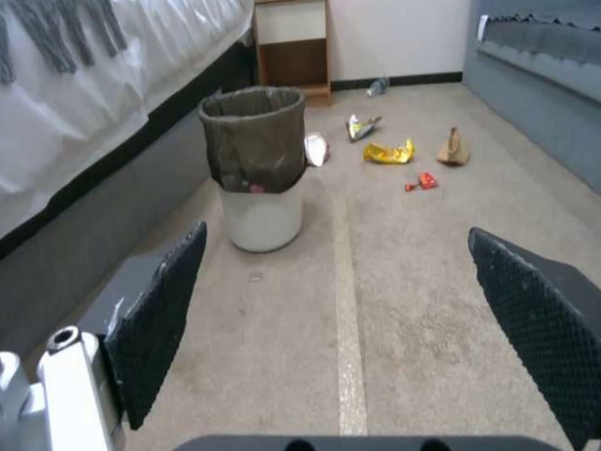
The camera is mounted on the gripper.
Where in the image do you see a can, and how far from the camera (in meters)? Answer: (260, 165), 0.663 m
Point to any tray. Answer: I can't spot any tray.
